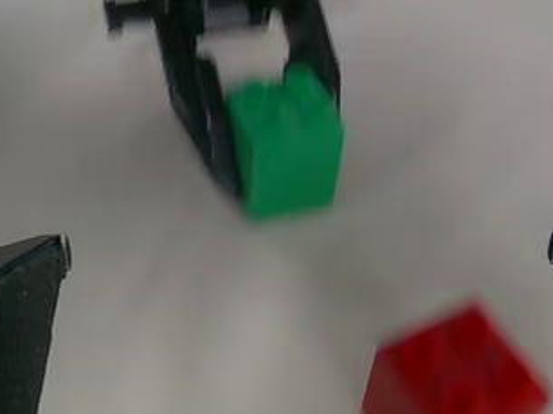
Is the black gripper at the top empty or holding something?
Holding a green block
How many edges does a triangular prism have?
A triangular prism has nine edges.
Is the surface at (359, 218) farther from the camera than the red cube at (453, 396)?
Yes
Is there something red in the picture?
Yes, there is a red block near the bottom right.
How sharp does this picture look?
Rather blurry and soft
